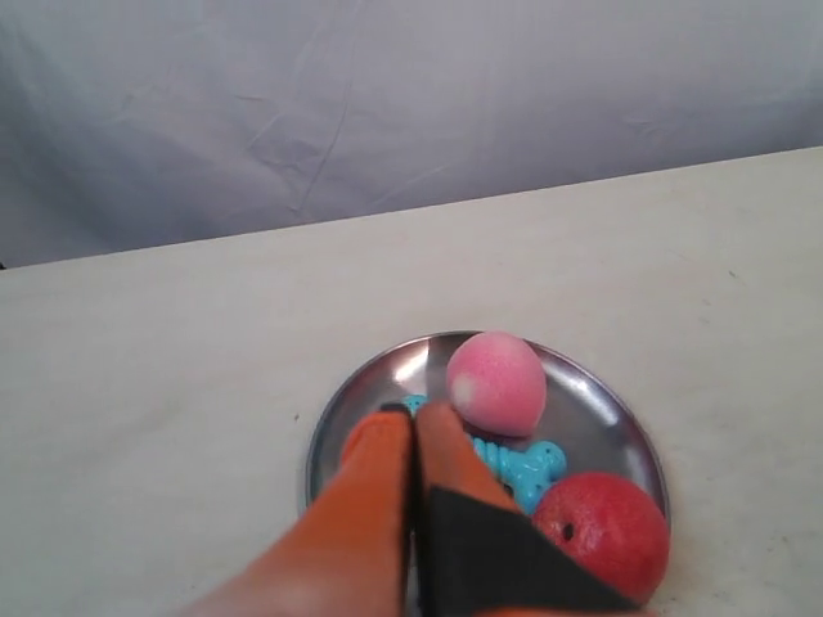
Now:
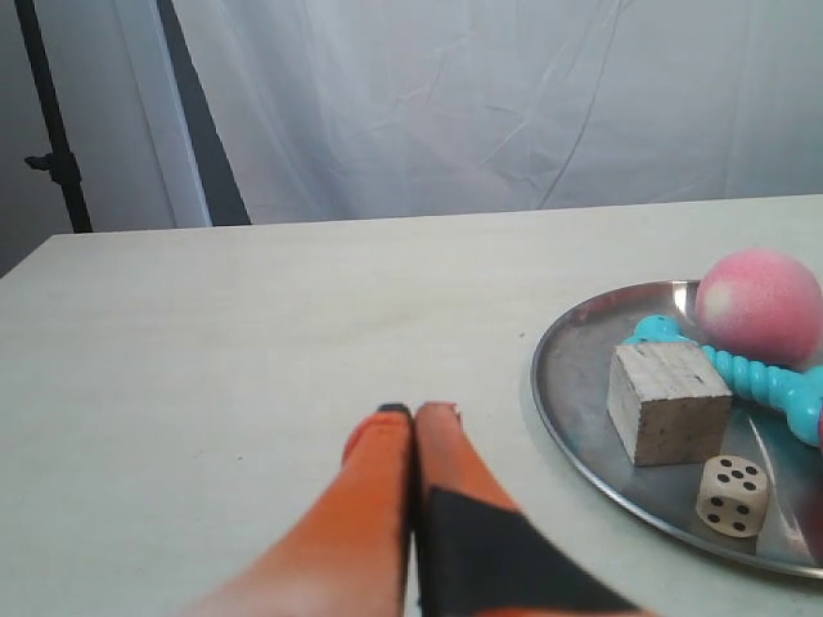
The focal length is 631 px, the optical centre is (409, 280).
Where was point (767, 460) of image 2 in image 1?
hidden
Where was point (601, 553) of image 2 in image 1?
out of view
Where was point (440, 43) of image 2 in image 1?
[171, 34]
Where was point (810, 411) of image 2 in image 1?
[530, 495]
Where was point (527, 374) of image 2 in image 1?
[304, 470]
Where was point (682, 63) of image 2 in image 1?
[431, 54]
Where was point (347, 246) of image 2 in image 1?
[98, 301]
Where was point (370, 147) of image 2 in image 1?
[106, 144]
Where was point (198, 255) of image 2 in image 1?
out of view
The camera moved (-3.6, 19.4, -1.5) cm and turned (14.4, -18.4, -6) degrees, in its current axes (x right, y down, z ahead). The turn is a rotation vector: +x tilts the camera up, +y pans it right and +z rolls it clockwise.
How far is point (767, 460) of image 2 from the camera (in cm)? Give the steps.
Match in image 1: hidden, so can't triangulate
Depth ≈ 36.5 cm
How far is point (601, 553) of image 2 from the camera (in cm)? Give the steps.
Match in image 1: out of view, so can't triangulate
Depth ≈ 32.2 cm
